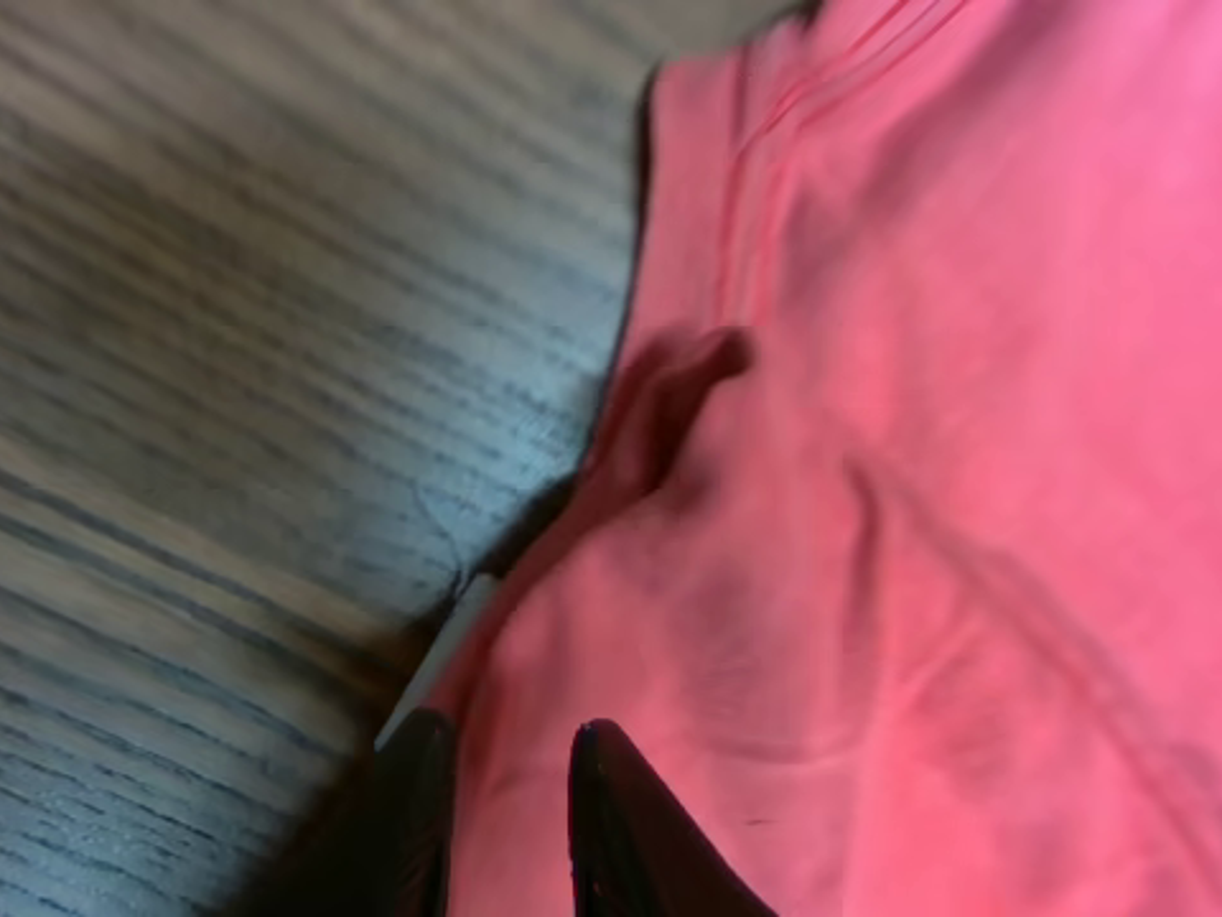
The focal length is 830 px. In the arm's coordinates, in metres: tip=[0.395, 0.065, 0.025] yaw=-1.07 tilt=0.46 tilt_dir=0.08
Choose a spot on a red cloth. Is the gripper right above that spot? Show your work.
Red cloth: at (920, 582)
Going straight down, the gripper lands at: (472, 673)
Error right in the image ≈ 0.078 m
Error up in the image ≈ 0.011 m
Image right, in the arm's axes = (cos(yaw), sin(yaw)) = (cos(-1.07), sin(-1.07)) = (0.480, -0.877)
Image up, in the arm's axes = (-sin(yaw), cos(yaw)) = (0.877, 0.480)
Move = error right × image right + error up × image up = 0.078 × (0.480, -0.877) + 0.011 × (0.877, 0.480) = (0.047, -0.063) m
New position = tip + move = (0.395, 0.065) + (0.047, -0.063) = (0.442, 0.002) m
Distance to move = √(0.047² + (-0.063)²) = 0.079 m
Lined up (within 0.02 m)? 0.079 ≥ 0.02, so no
